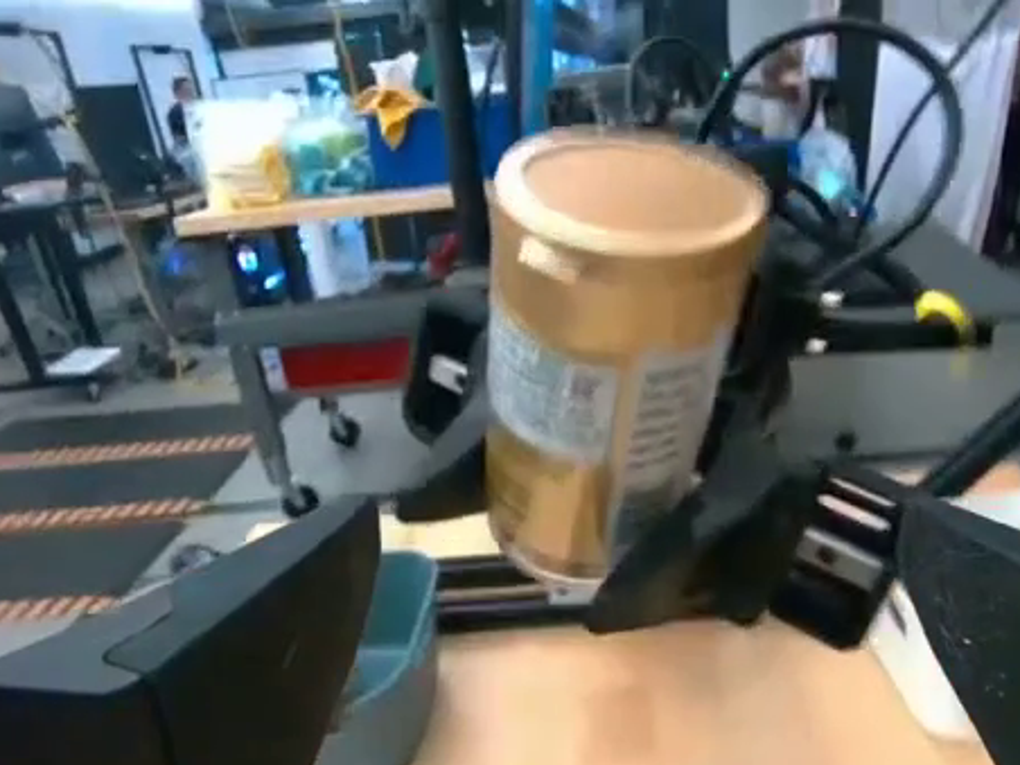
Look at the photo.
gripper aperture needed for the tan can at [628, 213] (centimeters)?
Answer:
5.2
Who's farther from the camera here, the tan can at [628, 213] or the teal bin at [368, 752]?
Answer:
teal bin
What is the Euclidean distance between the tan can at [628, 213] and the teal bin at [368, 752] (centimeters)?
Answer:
37.4
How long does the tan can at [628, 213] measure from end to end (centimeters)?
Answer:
11.4
